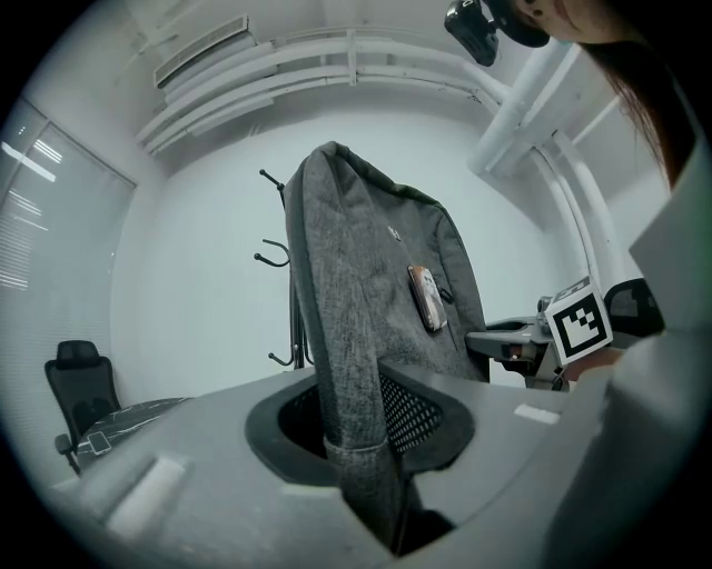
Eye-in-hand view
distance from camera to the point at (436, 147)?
Seen from the camera, the point at (436, 147) lies at a depth of 98.0 cm.
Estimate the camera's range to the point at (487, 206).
The distance between the lens and the point at (487, 206) is 87.1 cm.
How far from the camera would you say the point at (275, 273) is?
The camera depth at the point at (275, 273) is 79.4 cm.
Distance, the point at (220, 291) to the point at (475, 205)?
Measured point to point, the point at (220, 291) and the point at (475, 205) are 159.7 cm apart.
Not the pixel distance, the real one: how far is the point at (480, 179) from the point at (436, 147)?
Measured point to point, the point at (480, 179) and the point at (436, 147) are 39.9 cm apart.
